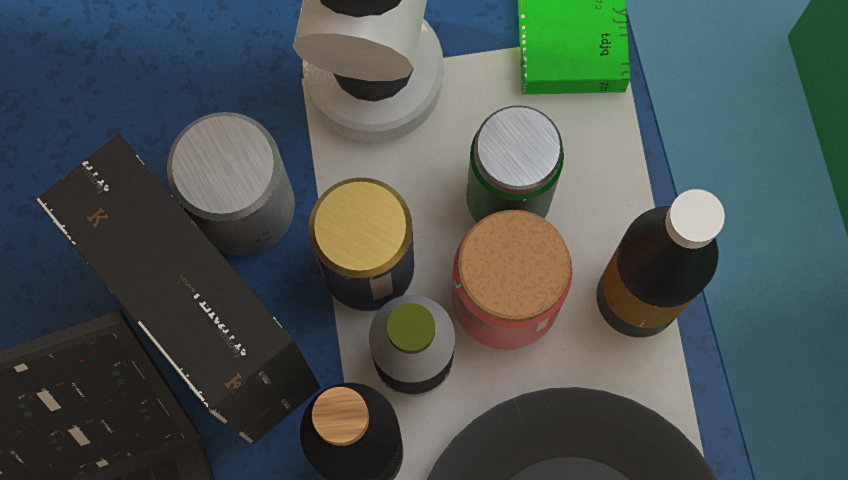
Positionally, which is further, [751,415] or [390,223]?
[751,415]

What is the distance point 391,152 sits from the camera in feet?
3.42

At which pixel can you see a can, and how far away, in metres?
[232,183], 0.922 metres

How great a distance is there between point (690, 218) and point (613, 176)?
248mm

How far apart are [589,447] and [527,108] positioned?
0.24 metres

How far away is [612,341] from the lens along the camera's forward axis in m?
1.01

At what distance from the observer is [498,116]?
35.96 inches

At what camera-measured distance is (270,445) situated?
99.2cm

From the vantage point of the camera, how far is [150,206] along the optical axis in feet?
2.69

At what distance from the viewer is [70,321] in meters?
1.01

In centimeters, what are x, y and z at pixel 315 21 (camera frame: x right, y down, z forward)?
(-6.6, -13.3, 87.0)

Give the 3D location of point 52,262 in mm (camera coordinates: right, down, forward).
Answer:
(-267, 16, 1023)

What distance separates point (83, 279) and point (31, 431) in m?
0.16

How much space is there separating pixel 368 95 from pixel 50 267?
0.26 meters

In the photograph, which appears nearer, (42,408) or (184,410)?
(42,408)

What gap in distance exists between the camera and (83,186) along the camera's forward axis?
82.3 centimetres

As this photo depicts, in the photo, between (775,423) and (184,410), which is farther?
(775,423)

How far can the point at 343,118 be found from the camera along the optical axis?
1.01 meters
